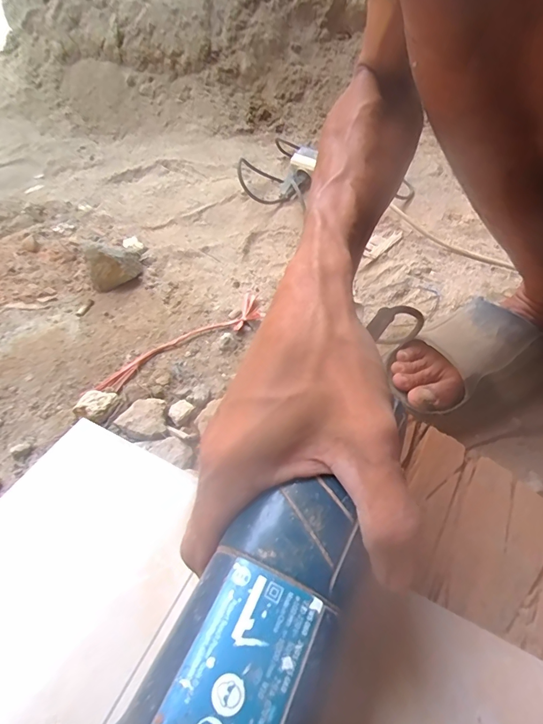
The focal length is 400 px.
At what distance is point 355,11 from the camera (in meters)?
1.03

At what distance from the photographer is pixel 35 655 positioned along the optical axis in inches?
7.78

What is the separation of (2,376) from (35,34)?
979 millimetres

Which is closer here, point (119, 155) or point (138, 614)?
point (138, 614)

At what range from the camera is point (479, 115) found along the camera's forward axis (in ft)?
0.71

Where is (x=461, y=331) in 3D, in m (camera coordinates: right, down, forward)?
(0.206, -0.033, 0.430)

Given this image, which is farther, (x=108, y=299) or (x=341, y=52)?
(x=341, y=52)

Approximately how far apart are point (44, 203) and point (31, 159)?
16.6 cm

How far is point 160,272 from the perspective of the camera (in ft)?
2.01

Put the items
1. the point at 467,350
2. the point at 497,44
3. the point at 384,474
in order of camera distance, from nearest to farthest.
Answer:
the point at 384,474
the point at 497,44
the point at 467,350

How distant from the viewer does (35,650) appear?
0.20m

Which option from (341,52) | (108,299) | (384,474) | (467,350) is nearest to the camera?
(384,474)

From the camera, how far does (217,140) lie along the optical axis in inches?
34.37

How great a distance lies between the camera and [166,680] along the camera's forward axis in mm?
130

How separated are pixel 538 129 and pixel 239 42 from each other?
1018 mm

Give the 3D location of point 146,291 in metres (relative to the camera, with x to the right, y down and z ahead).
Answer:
(-0.181, -0.102, 0.574)

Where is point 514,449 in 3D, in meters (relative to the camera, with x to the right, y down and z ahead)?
(0.246, 0.089, 0.402)

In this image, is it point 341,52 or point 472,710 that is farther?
point 341,52

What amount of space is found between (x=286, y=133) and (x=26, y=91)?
0.59 meters

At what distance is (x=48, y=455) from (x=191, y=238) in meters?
0.49

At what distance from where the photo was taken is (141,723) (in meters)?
0.12

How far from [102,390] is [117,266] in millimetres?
208

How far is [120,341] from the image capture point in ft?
1.61
